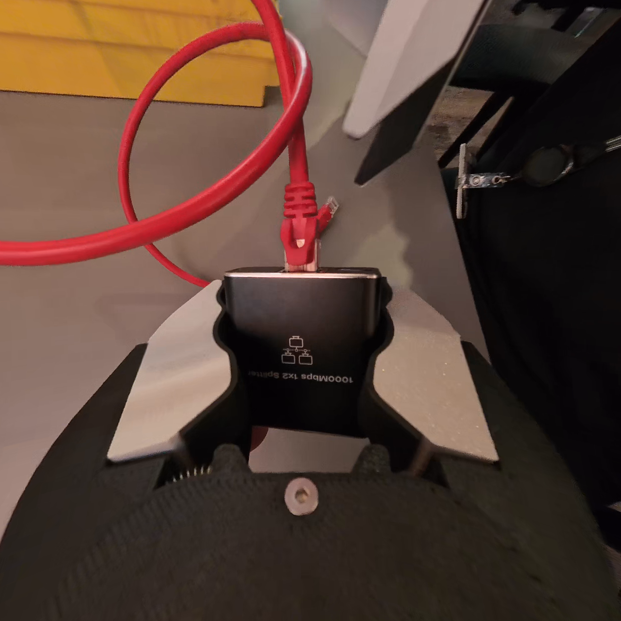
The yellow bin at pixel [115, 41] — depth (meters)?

0.207 meters.

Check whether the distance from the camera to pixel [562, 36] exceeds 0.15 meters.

Yes.

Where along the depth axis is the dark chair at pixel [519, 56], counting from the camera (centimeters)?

31.7 centimeters.

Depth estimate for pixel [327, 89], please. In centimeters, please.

30.5 centimeters.

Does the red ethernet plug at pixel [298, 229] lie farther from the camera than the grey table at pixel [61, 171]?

No.

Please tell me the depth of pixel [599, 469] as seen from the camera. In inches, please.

9.9 inches.

